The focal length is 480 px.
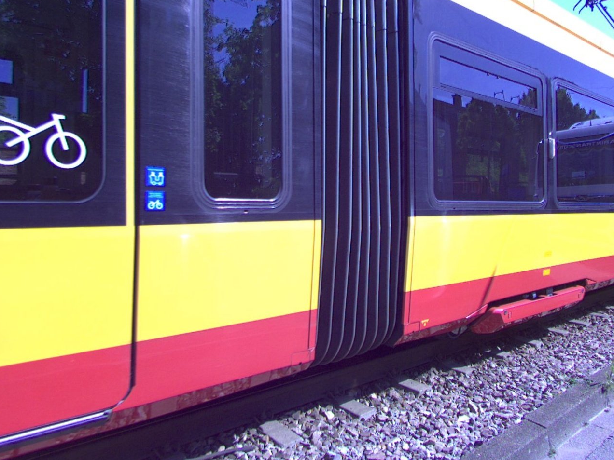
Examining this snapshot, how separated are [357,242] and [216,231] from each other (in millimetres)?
911

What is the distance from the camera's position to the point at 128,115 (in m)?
2.09

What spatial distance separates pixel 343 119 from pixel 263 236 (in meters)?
0.84

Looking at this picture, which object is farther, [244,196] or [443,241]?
[443,241]

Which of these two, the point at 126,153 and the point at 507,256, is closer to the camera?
the point at 126,153

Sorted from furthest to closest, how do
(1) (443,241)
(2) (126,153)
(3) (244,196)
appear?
(1) (443,241) > (3) (244,196) > (2) (126,153)

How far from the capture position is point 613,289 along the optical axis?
7163 mm

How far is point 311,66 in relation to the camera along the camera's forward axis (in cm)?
265

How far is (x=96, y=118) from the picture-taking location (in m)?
2.01

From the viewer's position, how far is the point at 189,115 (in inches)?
90.9

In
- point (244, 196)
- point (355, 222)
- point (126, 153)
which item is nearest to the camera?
point (126, 153)

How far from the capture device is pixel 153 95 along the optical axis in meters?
2.32

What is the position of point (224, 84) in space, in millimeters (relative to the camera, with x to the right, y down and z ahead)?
(-447, -762, 2562)

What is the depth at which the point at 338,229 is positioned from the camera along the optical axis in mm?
2889

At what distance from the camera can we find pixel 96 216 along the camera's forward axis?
1984 mm

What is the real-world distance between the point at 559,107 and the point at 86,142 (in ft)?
21.7

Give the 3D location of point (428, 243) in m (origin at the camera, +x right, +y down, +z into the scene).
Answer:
(0.88, 0.09, 3.45)

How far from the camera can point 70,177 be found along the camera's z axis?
199 centimetres

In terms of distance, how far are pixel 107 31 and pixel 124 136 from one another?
0.43 metres

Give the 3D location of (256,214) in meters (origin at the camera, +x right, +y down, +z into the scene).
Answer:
(-0.27, -0.08, 2.62)

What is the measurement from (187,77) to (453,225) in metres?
2.22

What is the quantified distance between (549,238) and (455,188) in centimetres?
164
